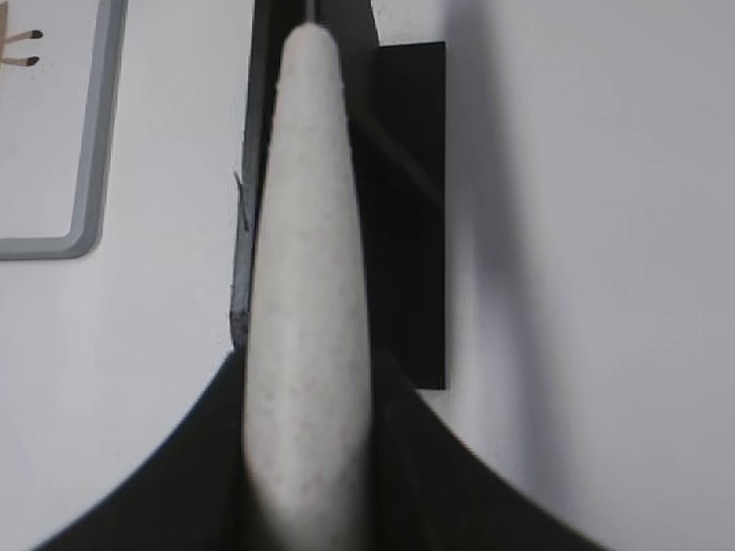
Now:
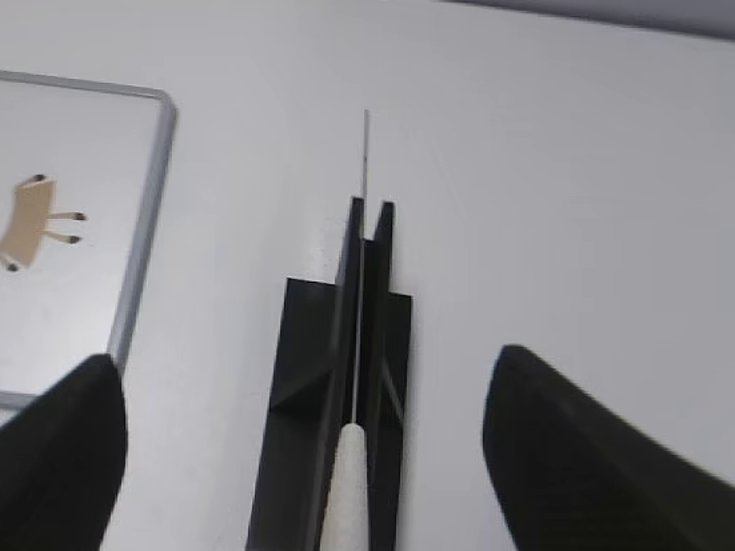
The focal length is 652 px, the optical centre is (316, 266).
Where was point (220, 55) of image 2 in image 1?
out of view
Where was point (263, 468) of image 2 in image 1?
hidden
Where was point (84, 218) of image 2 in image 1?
[41, 34]
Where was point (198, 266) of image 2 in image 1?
[175, 66]
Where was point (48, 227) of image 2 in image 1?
[6, 53]
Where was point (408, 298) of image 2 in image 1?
[439, 44]
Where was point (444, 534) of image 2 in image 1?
[515, 338]
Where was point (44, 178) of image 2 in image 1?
out of view
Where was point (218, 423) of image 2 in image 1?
[216, 243]
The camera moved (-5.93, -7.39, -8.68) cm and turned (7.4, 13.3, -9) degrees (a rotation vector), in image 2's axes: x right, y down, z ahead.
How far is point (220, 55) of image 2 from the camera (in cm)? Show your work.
Same point in image 1: out of view, so can't triangulate
Estimated depth ~ 46.0 cm
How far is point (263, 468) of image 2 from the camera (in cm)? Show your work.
Same point in image 1: hidden, so can't triangulate
Estimated depth ~ 35.9 cm
